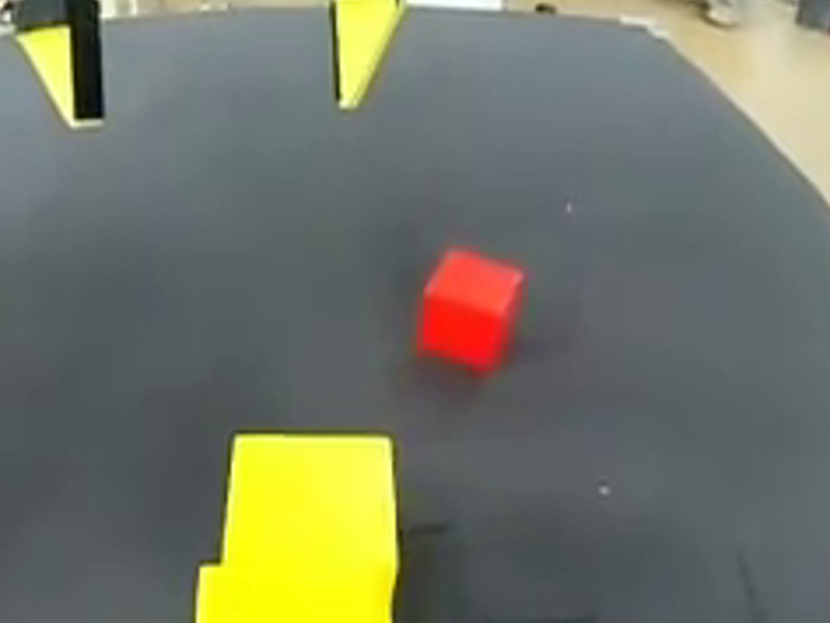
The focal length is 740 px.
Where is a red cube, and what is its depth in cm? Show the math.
Location: (474, 292)
Opposite edges: (453, 358), (483, 261)
Apparent size = √((483 − 453)² + (358 − 261)²) = 102 px
Real size ≈ 3.8 cm
Distance from the camera = focal length × real size ÷ apparent size = 740 × 3.8 ÷ 102 = 27.6 cm
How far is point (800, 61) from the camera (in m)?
2.757
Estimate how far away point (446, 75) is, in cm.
46.5
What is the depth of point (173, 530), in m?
0.229
